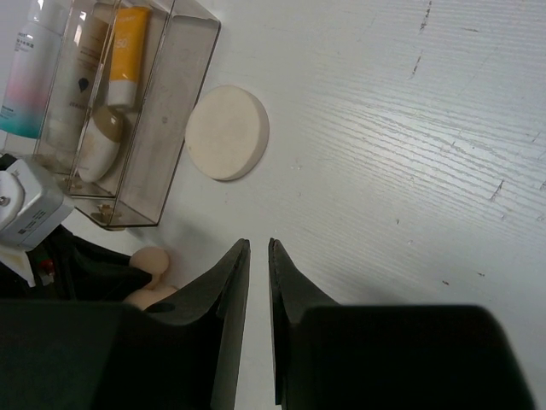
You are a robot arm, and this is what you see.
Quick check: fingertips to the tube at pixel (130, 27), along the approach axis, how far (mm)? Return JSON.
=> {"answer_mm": 311}
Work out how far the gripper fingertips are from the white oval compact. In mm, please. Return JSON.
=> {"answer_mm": 187}
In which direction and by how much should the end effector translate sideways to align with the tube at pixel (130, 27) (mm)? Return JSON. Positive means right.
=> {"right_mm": -157}
